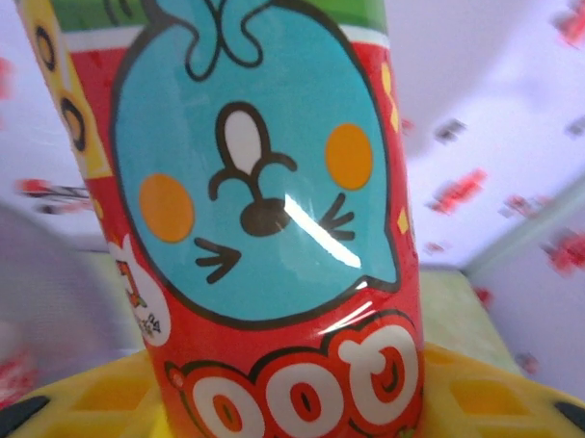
I'd like the distance from the camera to pixel (1, 12). Answer: around 12.2 in
Depth check: which is nearer the camera, pixel (425, 51) or pixel (62, 296)? Answer: pixel (62, 296)
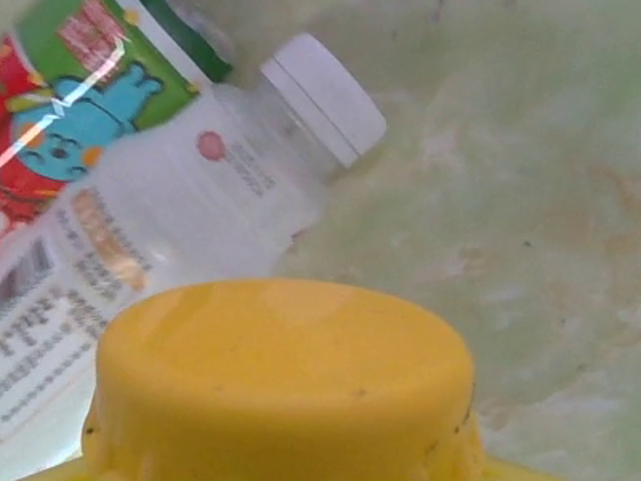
I'd like the distance from the camera to pixel (367, 392). Answer: around 2.2 in
